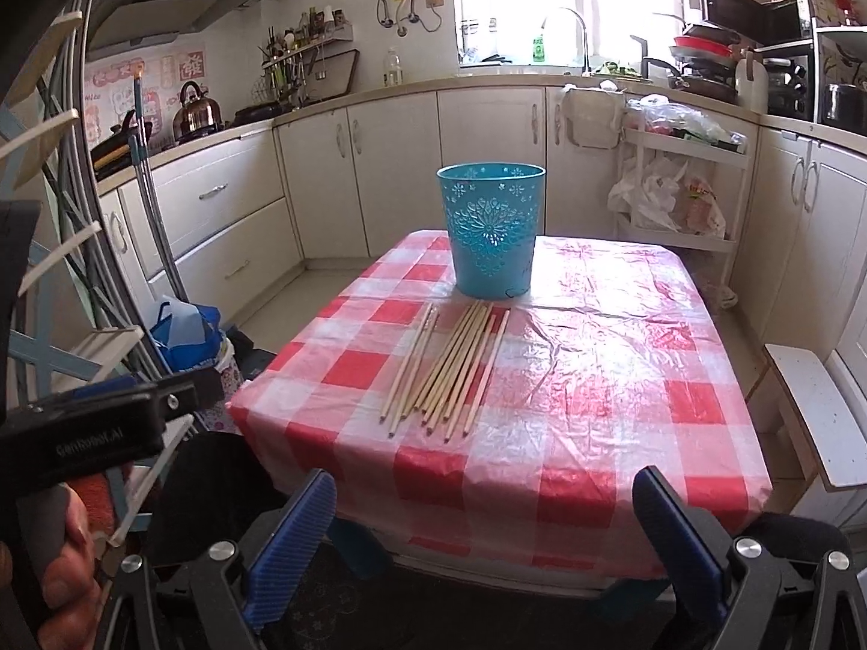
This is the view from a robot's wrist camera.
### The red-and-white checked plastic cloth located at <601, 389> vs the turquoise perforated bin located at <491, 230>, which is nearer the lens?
The red-and-white checked plastic cloth.

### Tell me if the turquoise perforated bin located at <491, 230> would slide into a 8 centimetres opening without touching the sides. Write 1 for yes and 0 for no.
0

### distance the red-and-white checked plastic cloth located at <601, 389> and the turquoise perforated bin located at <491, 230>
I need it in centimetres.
21.6 centimetres.

